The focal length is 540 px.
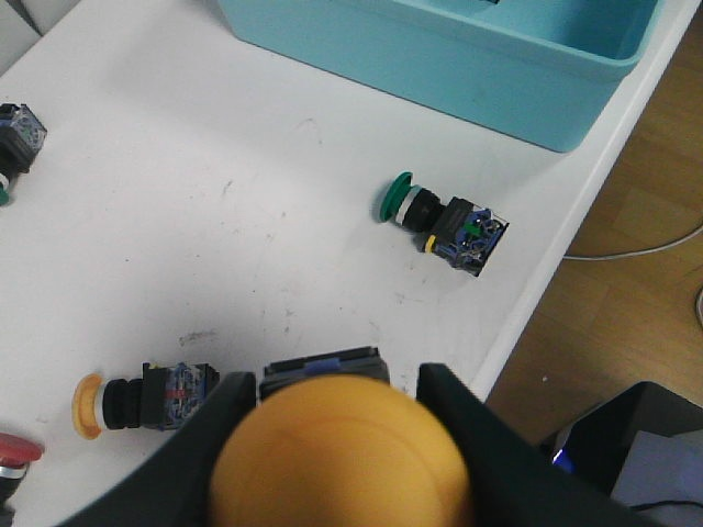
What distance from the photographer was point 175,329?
357mm

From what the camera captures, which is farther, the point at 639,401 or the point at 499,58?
the point at 639,401

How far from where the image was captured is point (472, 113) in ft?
1.269

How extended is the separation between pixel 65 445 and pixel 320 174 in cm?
24.0

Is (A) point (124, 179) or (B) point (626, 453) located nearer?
(A) point (124, 179)

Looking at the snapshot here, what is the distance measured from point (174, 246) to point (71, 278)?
0.241 ft

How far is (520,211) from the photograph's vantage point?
0.366 m

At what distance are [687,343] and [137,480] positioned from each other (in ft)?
3.851

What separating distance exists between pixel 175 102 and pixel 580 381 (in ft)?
2.961

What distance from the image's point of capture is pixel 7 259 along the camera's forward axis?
0.391 meters

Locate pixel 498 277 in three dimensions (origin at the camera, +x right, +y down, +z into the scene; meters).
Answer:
(0.095, 0.025, 0.348)

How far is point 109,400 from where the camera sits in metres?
0.309

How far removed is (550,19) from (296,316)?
0.306m

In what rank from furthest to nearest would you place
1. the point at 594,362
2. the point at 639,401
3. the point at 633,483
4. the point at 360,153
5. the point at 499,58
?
the point at 594,362 > the point at 639,401 > the point at 633,483 > the point at 360,153 > the point at 499,58

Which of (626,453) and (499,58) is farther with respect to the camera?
(626,453)

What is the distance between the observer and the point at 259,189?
1.299 feet

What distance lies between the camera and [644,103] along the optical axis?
0.400m

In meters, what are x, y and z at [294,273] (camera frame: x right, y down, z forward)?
(-0.039, 0.024, 0.365)

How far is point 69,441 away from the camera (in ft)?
1.094

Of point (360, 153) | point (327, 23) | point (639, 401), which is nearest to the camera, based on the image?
point (327, 23)

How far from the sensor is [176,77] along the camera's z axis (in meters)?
0.448

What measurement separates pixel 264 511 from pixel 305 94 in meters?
0.389

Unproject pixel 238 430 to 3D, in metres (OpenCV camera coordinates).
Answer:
(-0.016, 0.027, 0.077)
